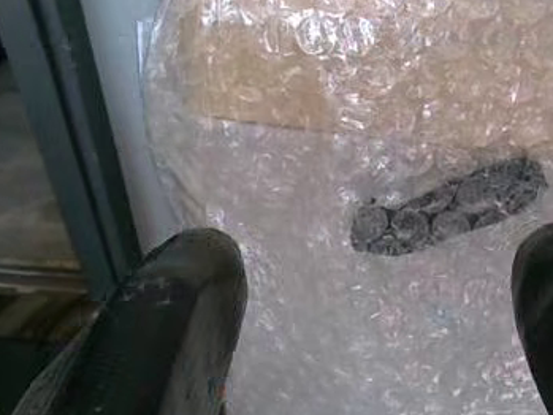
Pixel x=168, y=292 and pixel x=365, y=152: which of them is farther from the lens?
[a] pixel x=365, y=152
[b] pixel x=168, y=292

a

From the camera's point of view, which is nearer: pixel x=515, y=135 or pixel x=276, y=232?
[a] pixel x=515, y=135
[b] pixel x=276, y=232

a

the depth at pixel x=327, y=300?
[a] 5 inches
[b] 3 inches
[c] 8 inches
[d] 2 inches

c

Is pixel x=176, y=62 set back farther from the camera than pixel x=328, y=358?
[a] Yes
[b] No

b

How far is pixel x=176, y=62 away from pixel x=515, y=135?
[a] 8 inches
[b] 4 inches

b

